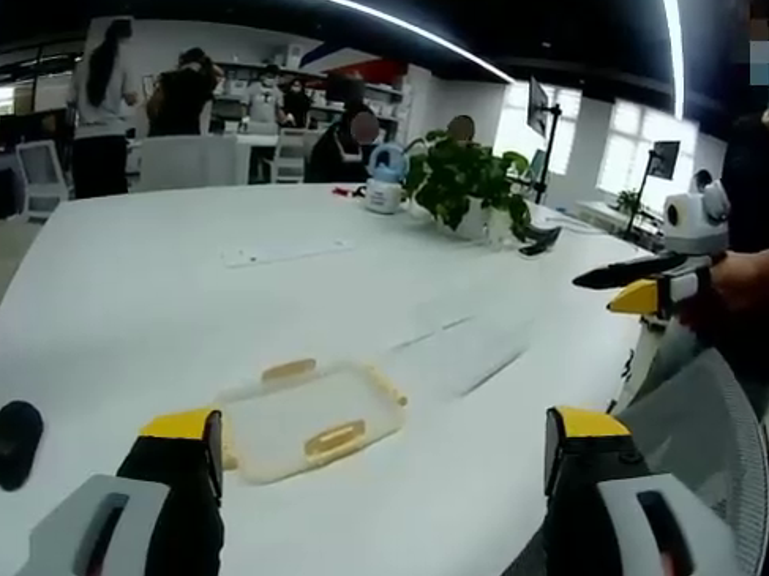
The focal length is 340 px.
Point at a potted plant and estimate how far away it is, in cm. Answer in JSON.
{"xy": [457, 182], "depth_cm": 83.2}
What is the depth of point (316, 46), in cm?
534.4
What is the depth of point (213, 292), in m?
0.448
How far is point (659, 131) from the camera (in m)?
4.047
